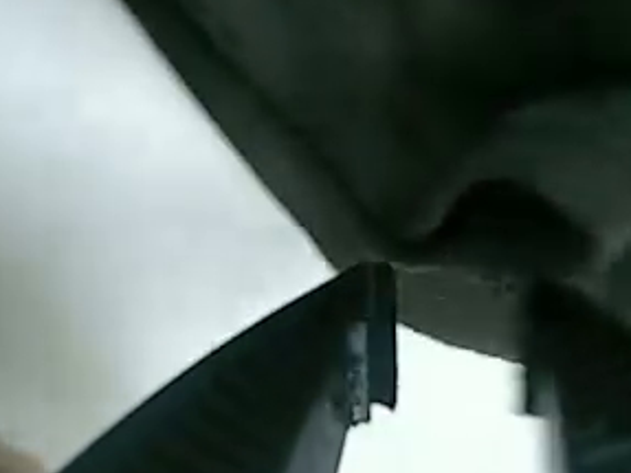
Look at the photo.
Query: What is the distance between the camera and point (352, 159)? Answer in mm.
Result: roughly 144 mm
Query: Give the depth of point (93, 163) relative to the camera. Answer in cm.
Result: roughly 15.3 cm
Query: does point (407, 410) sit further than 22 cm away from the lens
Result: no
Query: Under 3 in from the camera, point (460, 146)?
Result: no
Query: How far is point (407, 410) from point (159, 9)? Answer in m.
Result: roughly 0.076 m
